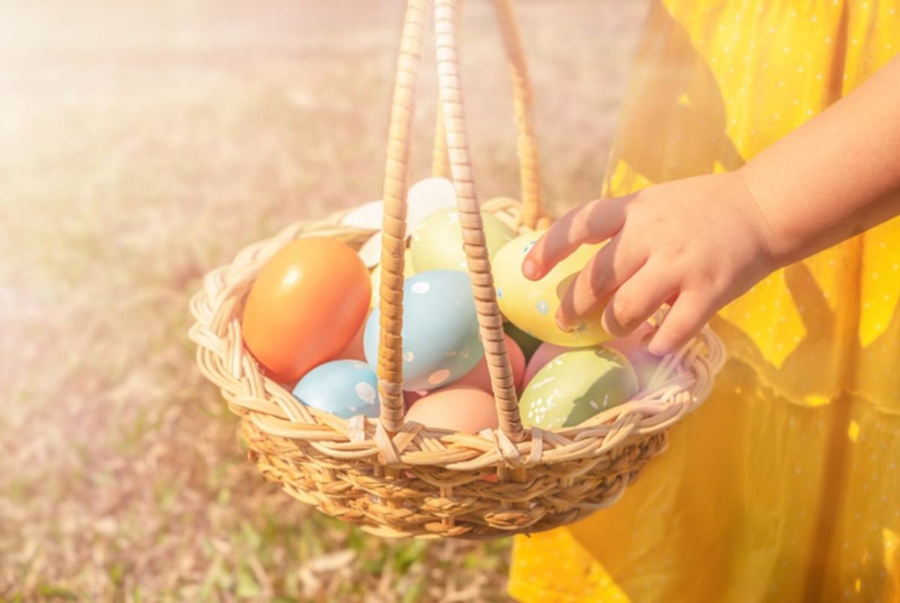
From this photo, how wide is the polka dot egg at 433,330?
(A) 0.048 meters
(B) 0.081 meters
(A)
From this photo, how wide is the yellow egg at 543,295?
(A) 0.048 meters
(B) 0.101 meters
(A)
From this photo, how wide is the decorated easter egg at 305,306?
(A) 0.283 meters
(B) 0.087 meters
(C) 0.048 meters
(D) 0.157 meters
(C)
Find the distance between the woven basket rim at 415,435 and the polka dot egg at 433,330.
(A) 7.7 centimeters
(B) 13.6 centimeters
(A)
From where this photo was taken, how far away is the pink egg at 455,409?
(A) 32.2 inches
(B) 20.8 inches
(B)
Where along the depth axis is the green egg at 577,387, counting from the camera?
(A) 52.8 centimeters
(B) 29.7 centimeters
(A)
